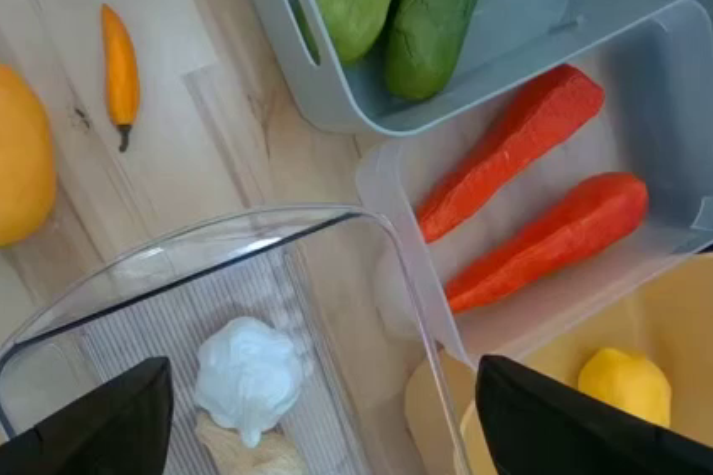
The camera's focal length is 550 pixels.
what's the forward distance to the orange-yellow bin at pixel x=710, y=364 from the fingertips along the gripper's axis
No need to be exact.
21 centimeters
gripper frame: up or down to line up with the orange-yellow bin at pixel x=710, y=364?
down
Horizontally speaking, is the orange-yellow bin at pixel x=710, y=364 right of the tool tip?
yes
